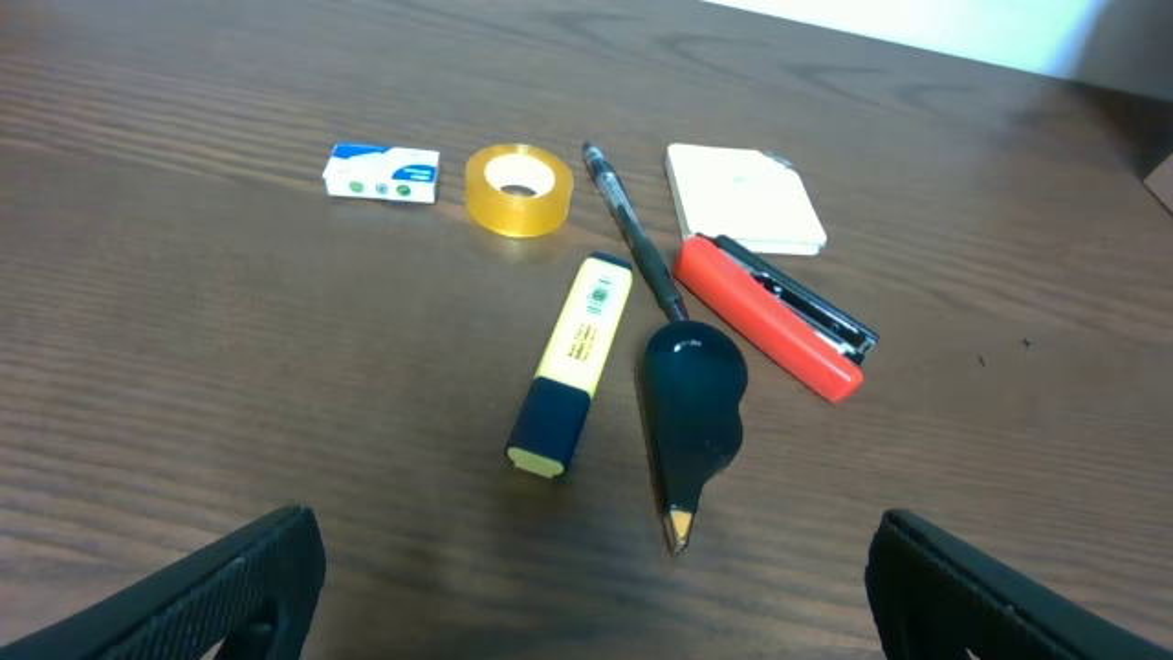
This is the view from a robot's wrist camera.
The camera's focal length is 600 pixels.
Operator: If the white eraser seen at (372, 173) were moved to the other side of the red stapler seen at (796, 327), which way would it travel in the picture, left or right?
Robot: right
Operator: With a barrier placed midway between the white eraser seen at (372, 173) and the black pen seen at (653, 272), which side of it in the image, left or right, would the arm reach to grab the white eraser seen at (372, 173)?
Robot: left
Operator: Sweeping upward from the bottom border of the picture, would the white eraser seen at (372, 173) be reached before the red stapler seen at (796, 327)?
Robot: no
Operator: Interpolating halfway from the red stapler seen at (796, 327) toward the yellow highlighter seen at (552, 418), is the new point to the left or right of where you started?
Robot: left
